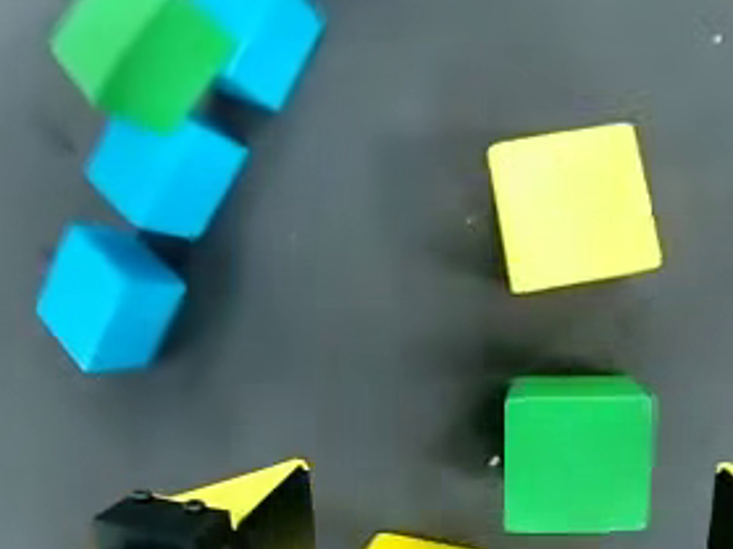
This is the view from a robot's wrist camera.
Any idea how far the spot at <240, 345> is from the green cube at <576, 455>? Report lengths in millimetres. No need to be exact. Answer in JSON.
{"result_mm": 98}
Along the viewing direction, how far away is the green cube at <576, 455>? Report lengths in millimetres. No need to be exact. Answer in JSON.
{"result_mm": 99}
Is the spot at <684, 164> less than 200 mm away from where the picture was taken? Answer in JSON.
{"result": true}
